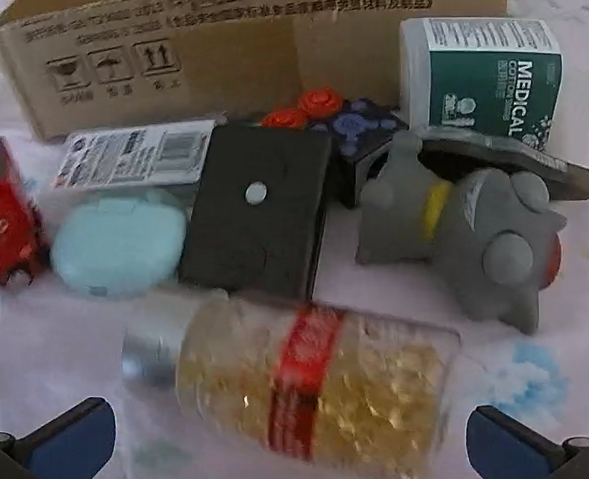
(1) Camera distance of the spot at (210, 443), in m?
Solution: Approximately 0.164 m
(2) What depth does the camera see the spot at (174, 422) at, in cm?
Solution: Approximately 17.0 cm
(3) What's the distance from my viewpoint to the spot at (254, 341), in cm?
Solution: Approximately 13.9 cm
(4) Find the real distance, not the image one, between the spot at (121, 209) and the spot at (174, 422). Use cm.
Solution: Approximately 8.7 cm
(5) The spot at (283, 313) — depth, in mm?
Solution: Approximately 145 mm
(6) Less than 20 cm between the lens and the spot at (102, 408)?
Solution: Yep
